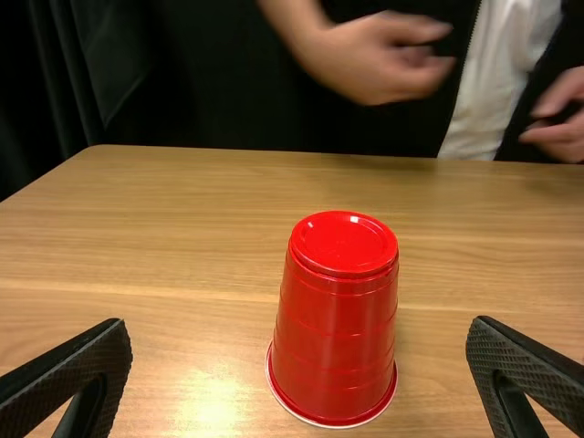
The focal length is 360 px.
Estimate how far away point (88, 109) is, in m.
0.64
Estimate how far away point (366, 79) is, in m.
0.41
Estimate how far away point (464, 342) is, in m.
0.28
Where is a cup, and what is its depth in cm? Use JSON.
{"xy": [331, 370], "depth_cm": 20.4}
